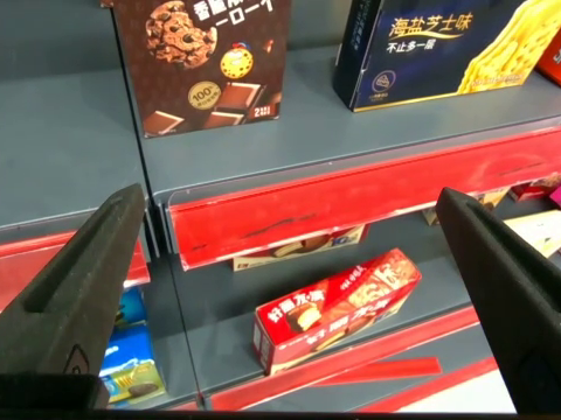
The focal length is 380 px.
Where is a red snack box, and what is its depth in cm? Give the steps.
Position in the image: (305, 321)
Endpoints: (254, 347), (415, 266)
Size in pixels = √((415 - 254)² + (347 - 266)²) = 180 px
Actual size ≈ 24.1 cm
Depth = focal length · actual size / size in pixels = 380 · 24.1 / 180 = 50.9 cm
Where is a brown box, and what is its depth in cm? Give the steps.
Position in the image: (203, 46)
Endpoints: (127, 68), (283, 68)
Size in pixels = 283 - 127 = 156 px
Actual size ≈ 8.0 cm
Depth = focal length · actual size / size in pixels = 380 · 8.0 / 156 = 19.5 cm
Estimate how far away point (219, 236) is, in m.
0.202
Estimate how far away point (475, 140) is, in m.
0.240
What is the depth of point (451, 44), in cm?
22.5
